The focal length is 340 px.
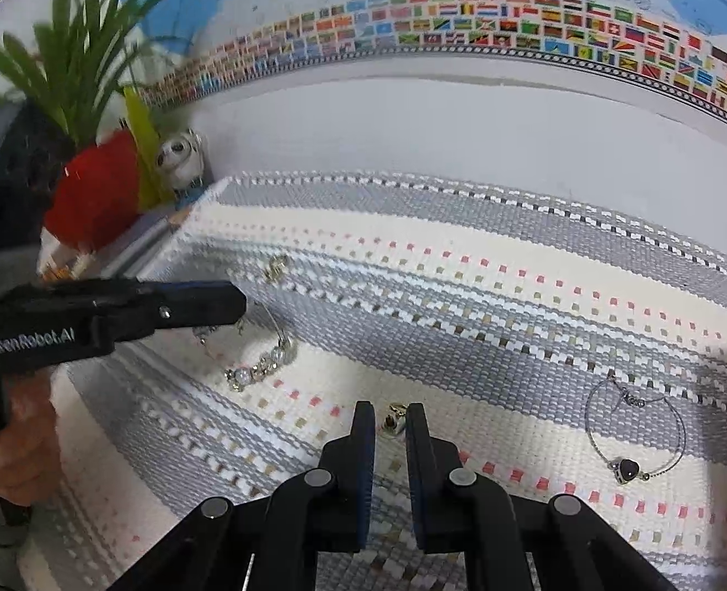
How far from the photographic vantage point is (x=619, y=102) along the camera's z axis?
16.2 centimetres

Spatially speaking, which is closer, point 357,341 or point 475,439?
point 475,439

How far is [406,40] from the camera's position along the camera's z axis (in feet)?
0.703

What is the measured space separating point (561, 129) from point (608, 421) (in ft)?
0.682

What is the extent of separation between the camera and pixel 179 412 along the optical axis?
0.175m

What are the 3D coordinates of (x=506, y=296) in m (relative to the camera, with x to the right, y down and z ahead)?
(0.085, -0.001, 0.190)

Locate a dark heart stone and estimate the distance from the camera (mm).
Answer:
(627,469), 98 mm

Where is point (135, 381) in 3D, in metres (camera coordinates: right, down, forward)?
(-0.167, 0.057, 0.200)

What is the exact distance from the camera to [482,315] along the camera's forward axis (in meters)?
0.184

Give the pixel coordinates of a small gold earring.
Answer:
(394, 420)

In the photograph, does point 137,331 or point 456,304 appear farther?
point 456,304

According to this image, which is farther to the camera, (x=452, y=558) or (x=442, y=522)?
(x=452, y=558)

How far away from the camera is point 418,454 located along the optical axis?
0.087 meters

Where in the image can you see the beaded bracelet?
(260, 365)

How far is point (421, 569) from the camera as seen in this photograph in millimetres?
98

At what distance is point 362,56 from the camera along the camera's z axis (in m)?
0.241

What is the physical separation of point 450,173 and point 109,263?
0.348 meters

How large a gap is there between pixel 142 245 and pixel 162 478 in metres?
0.263

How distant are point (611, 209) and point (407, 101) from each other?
7.55 inches

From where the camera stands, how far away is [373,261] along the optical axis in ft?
0.761
